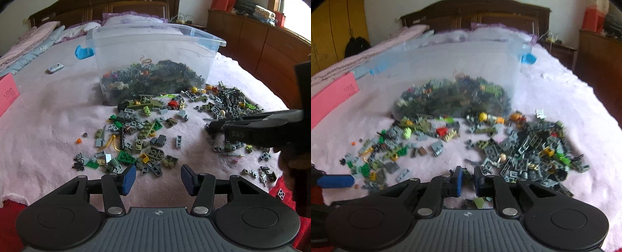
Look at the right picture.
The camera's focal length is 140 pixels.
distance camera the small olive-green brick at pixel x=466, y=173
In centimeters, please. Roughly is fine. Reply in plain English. Looking through the camera, the small olive-green brick at pixel x=466, y=173 is about 17 centimeters away.
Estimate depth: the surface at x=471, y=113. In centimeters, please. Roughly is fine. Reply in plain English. In this image, the depth of the surface at x=471, y=113 is roughly 25 centimeters.
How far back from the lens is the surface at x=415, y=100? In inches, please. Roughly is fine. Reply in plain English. The z-distance from the camera to the surface at x=415, y=100 is 10 inches.
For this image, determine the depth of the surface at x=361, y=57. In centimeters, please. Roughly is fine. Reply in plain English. Relative to the camera, the surface at x=361, y=57 sits at a depth of 74 centimeters.
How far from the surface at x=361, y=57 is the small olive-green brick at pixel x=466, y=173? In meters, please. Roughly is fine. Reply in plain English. Taking depth into account, the small olive-green brick at pixel x=466, y=173 and the surface at x=361, y=57 are 1.16 meters apart.
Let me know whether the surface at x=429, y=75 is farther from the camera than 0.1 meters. Yes.
